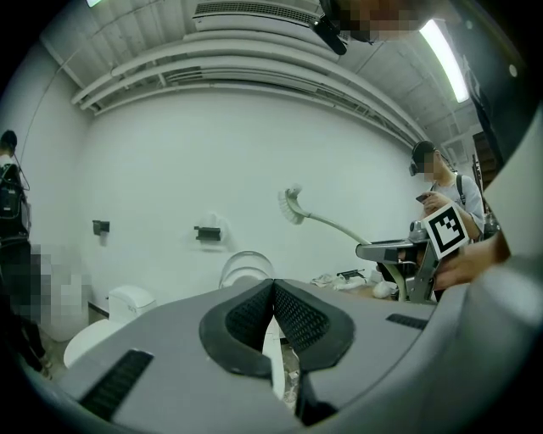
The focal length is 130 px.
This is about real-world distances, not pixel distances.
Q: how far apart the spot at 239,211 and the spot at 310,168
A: ~71.7 centimetres
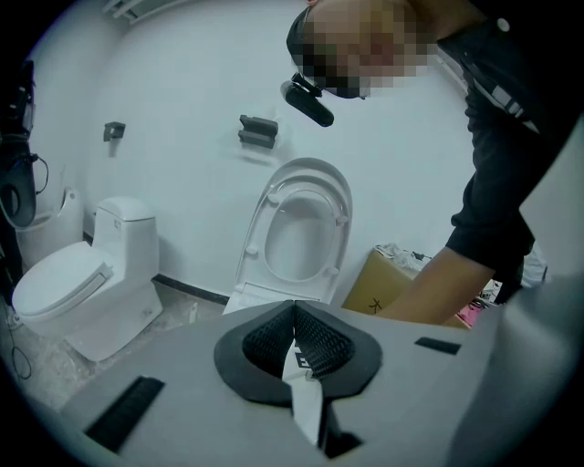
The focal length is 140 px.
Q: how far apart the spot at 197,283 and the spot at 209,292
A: ~11.7 centimetres
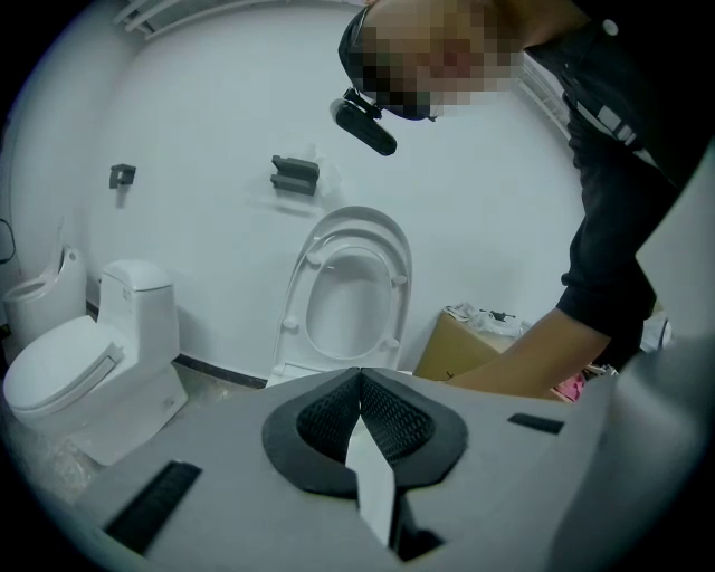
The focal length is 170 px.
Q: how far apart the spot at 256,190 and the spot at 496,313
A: ~143.5 centimetres
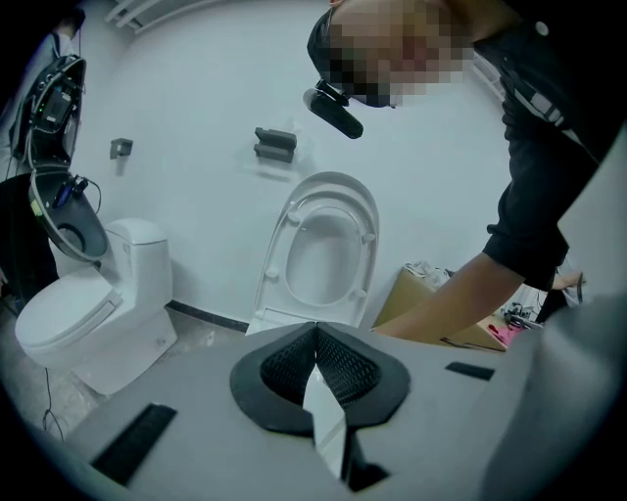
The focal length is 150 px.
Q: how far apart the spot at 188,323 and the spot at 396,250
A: ~156.8 centimetres
